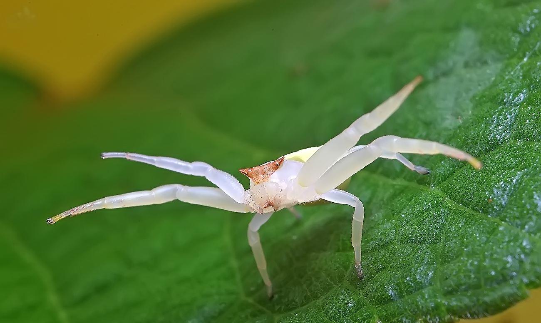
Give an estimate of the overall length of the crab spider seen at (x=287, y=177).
19 millimeters.
